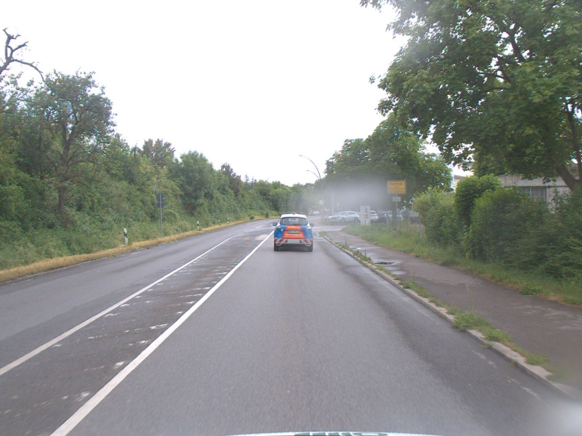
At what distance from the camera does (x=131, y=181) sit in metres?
50.0

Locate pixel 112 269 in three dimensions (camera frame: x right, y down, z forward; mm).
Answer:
(-5620, 1554, 18740)

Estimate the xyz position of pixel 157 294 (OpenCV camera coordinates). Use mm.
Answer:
(-2633, 1442, 11712)

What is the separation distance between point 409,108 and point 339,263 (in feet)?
21.6

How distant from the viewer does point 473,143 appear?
13.1m

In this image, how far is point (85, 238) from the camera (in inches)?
1089

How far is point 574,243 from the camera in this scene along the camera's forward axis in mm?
11927

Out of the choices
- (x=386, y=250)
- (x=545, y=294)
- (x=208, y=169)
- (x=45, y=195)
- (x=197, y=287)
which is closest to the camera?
(x=545, y=294)

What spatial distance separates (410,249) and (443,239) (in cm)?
153

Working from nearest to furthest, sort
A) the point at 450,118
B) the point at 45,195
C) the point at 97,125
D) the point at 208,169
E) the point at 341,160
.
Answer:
the point at 450,118
the point at 45,195
the point at 97,125
the point at 341,160
the point at 208,169

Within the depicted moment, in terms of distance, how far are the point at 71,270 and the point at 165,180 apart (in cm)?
5785

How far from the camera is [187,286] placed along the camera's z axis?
13.0m

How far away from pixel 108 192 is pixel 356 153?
2495cm

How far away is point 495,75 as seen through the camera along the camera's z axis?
15684mm

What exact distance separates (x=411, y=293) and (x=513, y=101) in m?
4.80

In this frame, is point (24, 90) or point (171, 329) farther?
point (24, 90)

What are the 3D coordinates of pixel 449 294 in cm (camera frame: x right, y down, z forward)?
(301, 139, 1109)

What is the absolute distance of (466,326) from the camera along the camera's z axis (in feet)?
26.2

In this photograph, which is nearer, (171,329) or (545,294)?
(171,329)

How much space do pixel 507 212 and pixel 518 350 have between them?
10.3m

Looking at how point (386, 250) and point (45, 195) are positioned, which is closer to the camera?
point (386, 250)

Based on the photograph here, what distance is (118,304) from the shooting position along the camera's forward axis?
34.9 feet

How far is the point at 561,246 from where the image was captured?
1290 cm
